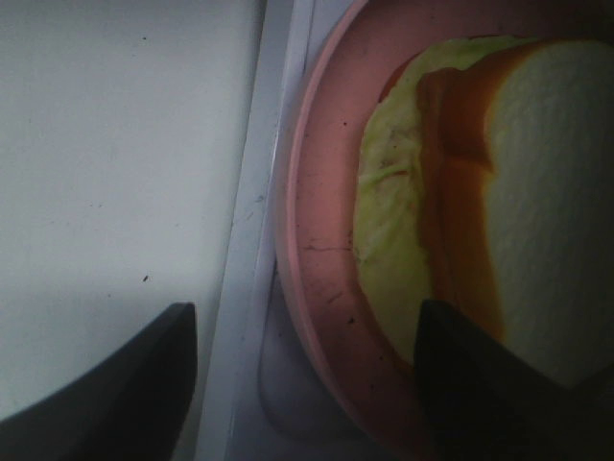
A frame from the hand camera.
To center the gripper on the sandwich at [542, 192], go left or right?
Answer: right
In the wrist camera, up or down from the end effector centerline, how far is the sandwich at [542, 192] (centimetres)? Count down as positive.
Answer: -1.5
How far would my fingertips travel in a straight line to get to the pink plate at [311, 250] (centimetres)?
Answer: 6.2
How far ahead of your fingertips is the sandwich at [542, 192], counting only the way the gripper faces (centimetres)?
Answer: 6.8
